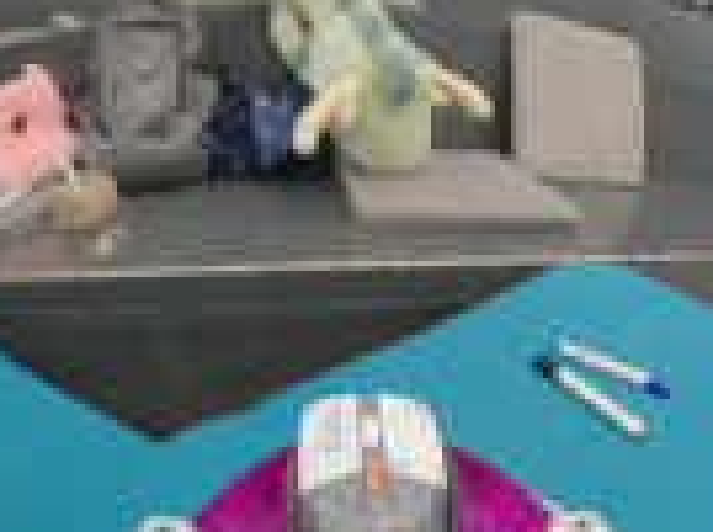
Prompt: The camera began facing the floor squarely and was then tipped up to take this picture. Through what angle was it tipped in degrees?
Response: 63

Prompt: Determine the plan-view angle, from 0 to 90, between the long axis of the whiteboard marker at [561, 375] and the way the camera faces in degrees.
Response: 33

